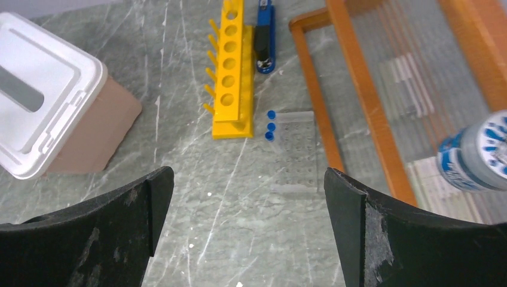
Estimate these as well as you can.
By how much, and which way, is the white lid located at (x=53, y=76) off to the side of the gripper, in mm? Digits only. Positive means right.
-322
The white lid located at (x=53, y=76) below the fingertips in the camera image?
no
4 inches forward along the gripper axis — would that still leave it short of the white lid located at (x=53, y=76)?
yes
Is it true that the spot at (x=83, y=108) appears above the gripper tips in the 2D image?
yes
